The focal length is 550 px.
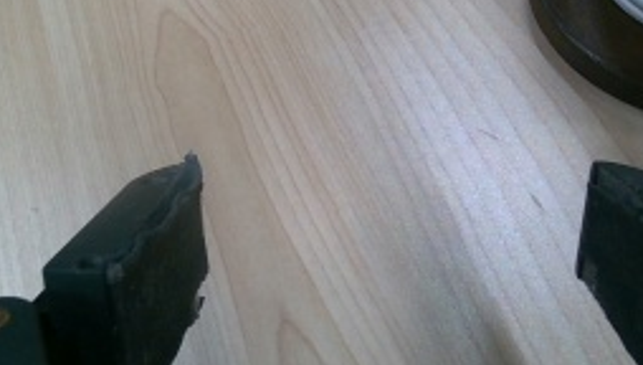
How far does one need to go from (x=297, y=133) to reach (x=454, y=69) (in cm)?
5.6

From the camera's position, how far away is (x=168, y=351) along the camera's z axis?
0.09 m

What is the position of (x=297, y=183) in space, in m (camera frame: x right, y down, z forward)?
(-0.007, 0.000, 0.172)

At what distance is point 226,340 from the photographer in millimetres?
157

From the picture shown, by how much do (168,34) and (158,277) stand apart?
5.78 inches

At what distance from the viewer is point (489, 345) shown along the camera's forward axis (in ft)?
0.47

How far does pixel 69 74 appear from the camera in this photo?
0.21 meters

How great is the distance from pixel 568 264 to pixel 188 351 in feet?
0.35

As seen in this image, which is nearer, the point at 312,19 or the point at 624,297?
the point at 624,297

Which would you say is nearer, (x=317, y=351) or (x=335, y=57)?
(x=317, y=351)

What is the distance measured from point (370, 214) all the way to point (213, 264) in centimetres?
4.9

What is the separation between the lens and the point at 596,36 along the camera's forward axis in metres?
0.16

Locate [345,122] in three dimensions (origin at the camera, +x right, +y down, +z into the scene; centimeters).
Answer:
(0.8, -1.9, 17.8)

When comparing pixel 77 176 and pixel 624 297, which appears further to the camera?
pixel 77 176

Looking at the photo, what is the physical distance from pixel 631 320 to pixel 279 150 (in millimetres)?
117

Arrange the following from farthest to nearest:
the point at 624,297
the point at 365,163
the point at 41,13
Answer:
the point at 41,13, the point at 365,163, the point at 624,297

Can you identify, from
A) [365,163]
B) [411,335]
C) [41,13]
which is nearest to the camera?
[411,335]

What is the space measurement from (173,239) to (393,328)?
0.08 meters

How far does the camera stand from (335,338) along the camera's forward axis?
0.497 ft

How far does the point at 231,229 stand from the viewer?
0.17m

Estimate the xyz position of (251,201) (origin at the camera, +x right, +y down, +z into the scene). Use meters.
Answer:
(-0.021, 0.006, 0.173)

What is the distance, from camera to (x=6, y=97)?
8.16 inches

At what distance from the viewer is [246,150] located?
0.591ft
